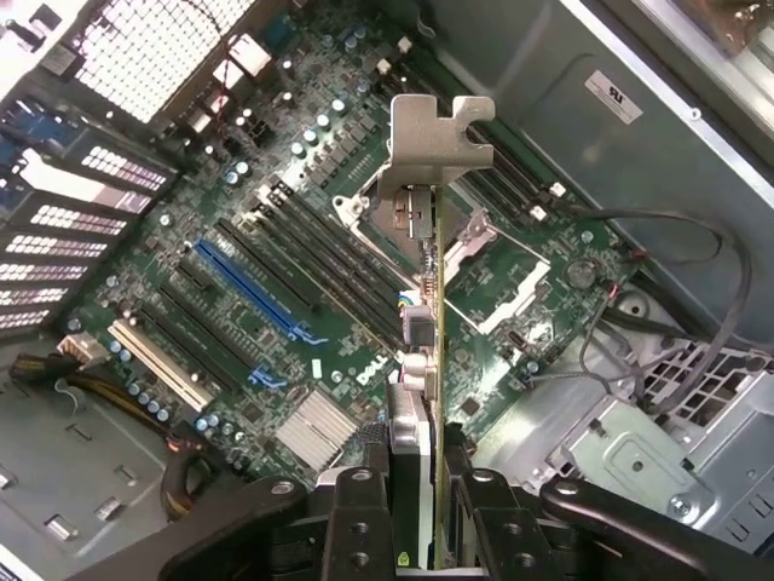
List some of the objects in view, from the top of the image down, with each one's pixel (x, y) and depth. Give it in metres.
- green motherboard: [254, 306], 0.340 m
- black cable: [616, 316], 0.354 m
- black cable: [28, 369], 0.273 m
- black cable: [114, 395], 0.328 m
- silver heatsink: [318, 429], 0.336 m
- black cable: [177, 501], 0.277 m

